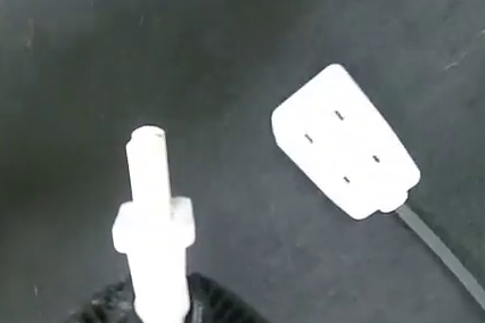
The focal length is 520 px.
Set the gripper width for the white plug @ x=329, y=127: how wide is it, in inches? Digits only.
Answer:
1.2
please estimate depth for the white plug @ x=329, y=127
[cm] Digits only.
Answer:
17.1
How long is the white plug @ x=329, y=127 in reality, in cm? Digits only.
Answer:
5.6
